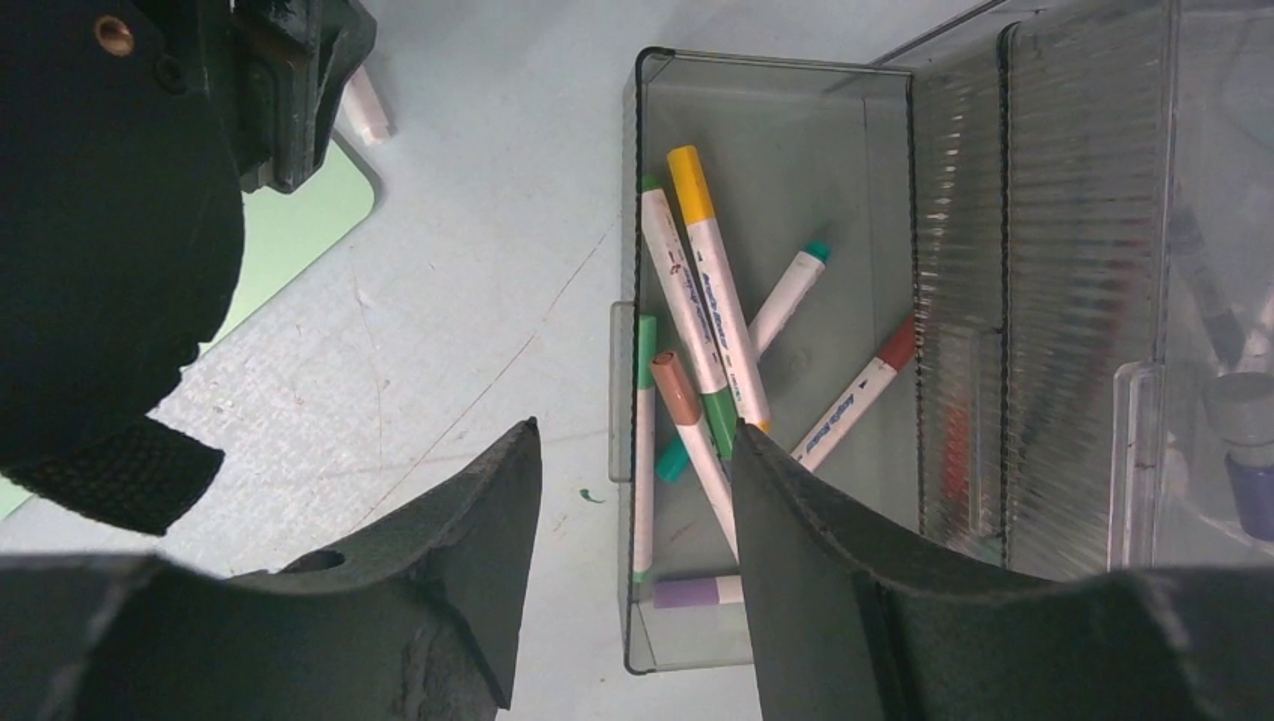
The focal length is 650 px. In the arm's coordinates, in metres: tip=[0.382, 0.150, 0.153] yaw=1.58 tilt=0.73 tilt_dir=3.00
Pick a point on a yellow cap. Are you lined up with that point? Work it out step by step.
Yellow cap: at (682, 158)
Going straight down, the gripper lands at: (594, 346)
Gap right in the image ~ 0.035 m
Gap up in the image ~ 0.078 m
Image right, in the arm's axes = (cos(yaw), sin(yaw)) = (cos(1.58), sin(1.58)) = (-0.009, 1.000)
Image up, in the arm's axes = (-sin(yaw), cos(yaw)) = (-1.000, -0.009)
Move = gap right * image right + gap up * image up = 0.035 * (-0.009, 1.000) + 0.078 * (-1.000, -0.009) = (-0.078, 0.034) m
New position = tip + move = (0.382, 0.150) + (-0.078, 0.034) = (0.304, 0.184) m
Distance to move = sqrt((-0.078)**2 + 0.034**2) = 0.085 m
Lined up (within 0.02 m)? 0.085 >= 0.02, so no
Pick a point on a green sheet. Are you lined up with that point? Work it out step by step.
Green sheet: at (298, 224)
Going straight down, the gripper lands at: (594, 346)
Gap right in the image ~ -0.119 m
Gap up in the image ~ 0.052 m
Image right, in the arm's axes = (cos(yaw), sin(yaw)) = (cos(1.58), sin(1.58)) = (-0.009, 1.000)
Image up, in the arm's axes = (-sin(yaw), cos(yaw)) = (-1.000, -0.009)
Move = gap right * image right + gap up * image up = -0.119 * (-0.009, 1.000) + 0.052 * (-1.000, -0.009) = (-0.051, -0.119) m
New position = tip + move = (0.382, 0.150) + (-0.051, -0.119) = (0.331, 0.031) m
Distance to move = sqrt((-0.051)**2 + (-0.119)**2) = 0.129 m
Lined up (within 0.02 m)? 0.129 >= 0.02, so no
